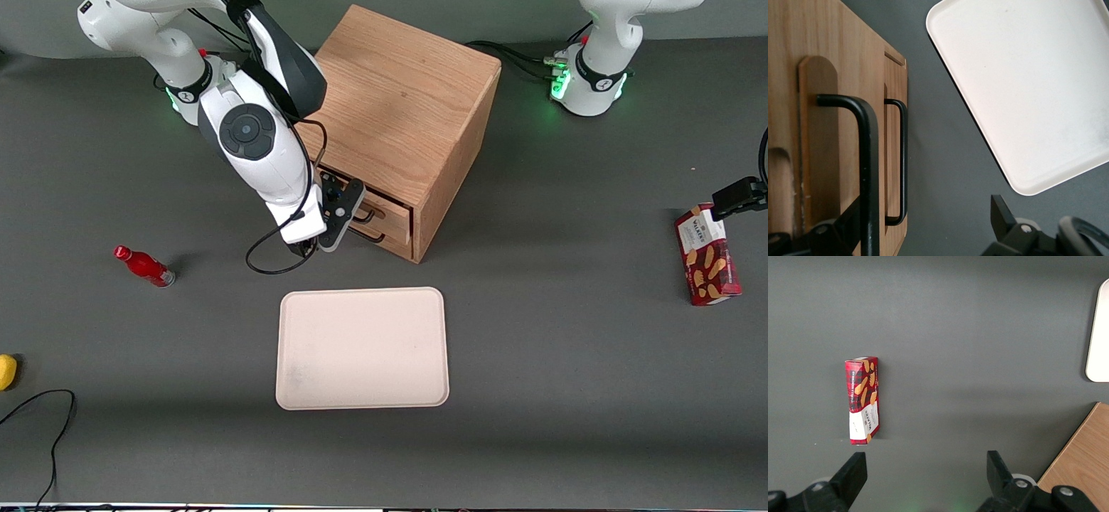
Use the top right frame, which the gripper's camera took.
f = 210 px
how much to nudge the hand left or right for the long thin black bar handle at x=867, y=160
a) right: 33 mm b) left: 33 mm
b
